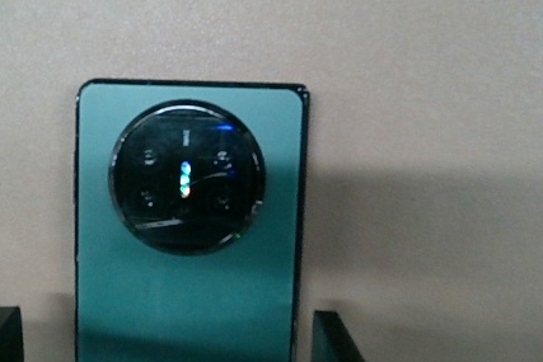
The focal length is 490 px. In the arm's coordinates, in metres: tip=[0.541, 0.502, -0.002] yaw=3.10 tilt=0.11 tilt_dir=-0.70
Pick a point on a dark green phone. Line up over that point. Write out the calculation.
Dark green phone: at (190, 269)
Going straight down, the gripper lands at: (171, 321)
Offset right in the picture ≈ 0.007 m
Offset up in the picture ≈ 0.020 m
Picture right, in the arm's axes = (cos(yaw), sin(yaw)) = (cos(3.10), sin(3.10)) = (-0.999, 0.042)
Picture up, in the arm's axes = (-sin(yaw), cos(yaw)) = (-0.042, -0.999)
Move = offset right · picture right + offset up · picture up = 0.007 · (-0.999, 0.042) + 0.020 · (-0.042, -0.999) = (-0.008, -0.020) m
New position = tip + move = (0.541, 0.502) + (-0.008, -0.020) = (0.533, 0.482) m
Length of the move = √((-0.008)² + (-0.020)²) = 0.022 m
Lined up to begin with (within 0.02 m)? 0.022 ≥ 0.02, so no
